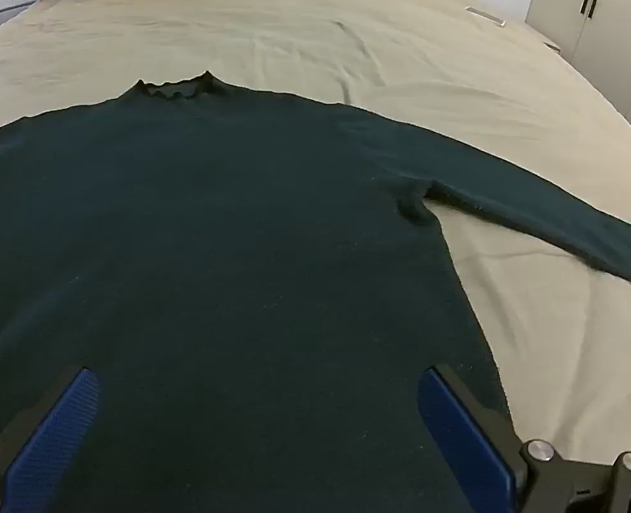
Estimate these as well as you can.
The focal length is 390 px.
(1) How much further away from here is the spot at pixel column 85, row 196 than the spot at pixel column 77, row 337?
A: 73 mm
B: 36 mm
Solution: A
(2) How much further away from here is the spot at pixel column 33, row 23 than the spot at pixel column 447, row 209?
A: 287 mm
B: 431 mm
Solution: A
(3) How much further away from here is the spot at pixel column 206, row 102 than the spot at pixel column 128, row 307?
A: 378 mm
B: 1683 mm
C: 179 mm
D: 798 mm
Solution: C
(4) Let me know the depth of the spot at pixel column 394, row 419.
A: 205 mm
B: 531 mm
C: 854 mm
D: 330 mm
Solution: A
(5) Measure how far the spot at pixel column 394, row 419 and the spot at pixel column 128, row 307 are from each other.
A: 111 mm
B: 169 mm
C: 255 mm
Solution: B
